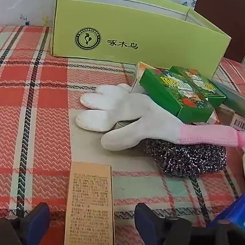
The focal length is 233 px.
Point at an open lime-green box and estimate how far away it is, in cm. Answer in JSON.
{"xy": [136, 30], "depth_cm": 28.8}
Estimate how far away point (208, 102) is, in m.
0.224
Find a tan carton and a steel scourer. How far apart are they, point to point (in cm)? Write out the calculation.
Tan carton: pixel (90, 215), depth ~ 13.7 cm
Steel scourer: pixel (186, 155), depth ~ 18.3 cm
Offset across the image ~ 8.7 cm
Depth offset = 18.3 - 13.7 = 4.6 cm
Total distance = sqrt(offset across the image**2 + depth offset**2) = sqrt(8.7**2 + 4.6**2) = 9.8 cm
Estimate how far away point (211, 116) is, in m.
0.252
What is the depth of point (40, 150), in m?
0.201
